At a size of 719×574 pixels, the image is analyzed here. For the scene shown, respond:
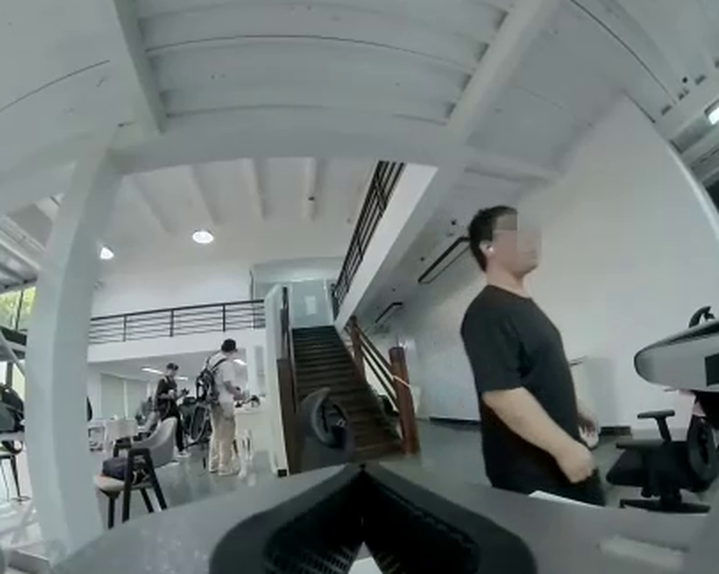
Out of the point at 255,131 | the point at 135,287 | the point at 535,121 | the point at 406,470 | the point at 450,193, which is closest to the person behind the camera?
the point at 406,470

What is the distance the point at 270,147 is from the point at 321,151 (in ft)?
1.083

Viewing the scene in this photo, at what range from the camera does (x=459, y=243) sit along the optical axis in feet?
9.547

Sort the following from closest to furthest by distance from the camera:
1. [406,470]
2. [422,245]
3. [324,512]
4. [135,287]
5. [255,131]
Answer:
[324,512] < [406,470] < [255,131] < [422,245] < [135,287]

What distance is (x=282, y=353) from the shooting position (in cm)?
288.0

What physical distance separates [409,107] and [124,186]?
4.134m

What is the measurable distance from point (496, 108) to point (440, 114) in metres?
0.433

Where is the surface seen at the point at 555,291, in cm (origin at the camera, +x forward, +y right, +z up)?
(230.9, 191.8, 1.7)

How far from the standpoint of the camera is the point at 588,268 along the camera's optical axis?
195.3 cm

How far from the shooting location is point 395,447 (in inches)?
107.44

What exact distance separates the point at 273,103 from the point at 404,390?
297.1 cm

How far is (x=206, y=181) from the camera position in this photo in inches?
142.97

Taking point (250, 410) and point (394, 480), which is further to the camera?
point (250, 410)

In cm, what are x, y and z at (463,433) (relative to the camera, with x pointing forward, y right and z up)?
(310.7, 142.5, -192.8)

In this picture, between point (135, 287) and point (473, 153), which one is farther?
point (135, 287)

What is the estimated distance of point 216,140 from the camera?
4.796ft

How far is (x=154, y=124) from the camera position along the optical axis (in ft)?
4.187

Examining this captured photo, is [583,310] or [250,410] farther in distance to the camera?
[250,410]

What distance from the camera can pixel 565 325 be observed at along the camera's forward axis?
217.9cm

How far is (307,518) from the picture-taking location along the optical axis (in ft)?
0.192

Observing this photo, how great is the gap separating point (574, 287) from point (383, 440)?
2636 millimetres

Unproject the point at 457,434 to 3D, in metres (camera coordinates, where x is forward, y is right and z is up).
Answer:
(3.051, 1.327, -1.916)

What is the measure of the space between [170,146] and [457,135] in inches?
75.41
